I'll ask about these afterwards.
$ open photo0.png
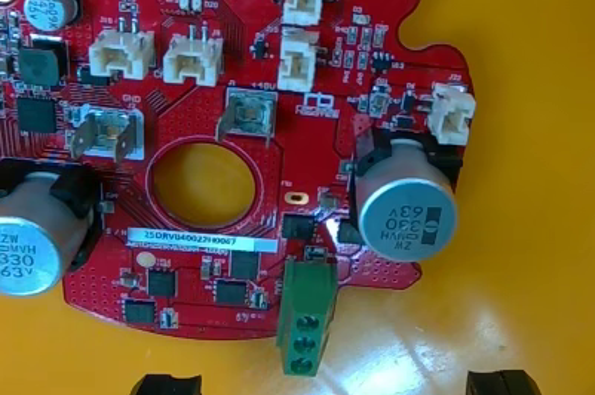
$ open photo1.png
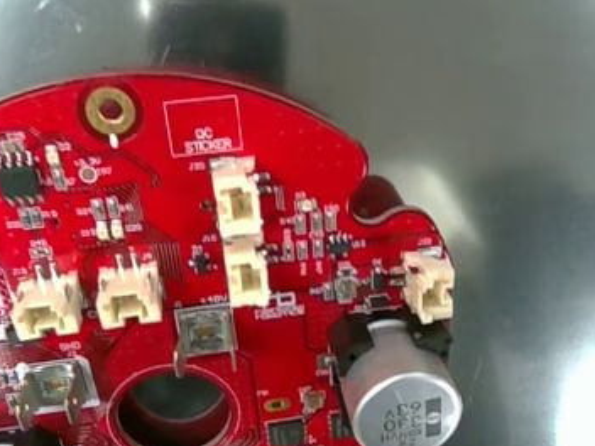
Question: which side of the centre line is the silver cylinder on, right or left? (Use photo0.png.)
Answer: right

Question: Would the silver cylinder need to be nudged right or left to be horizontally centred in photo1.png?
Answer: left

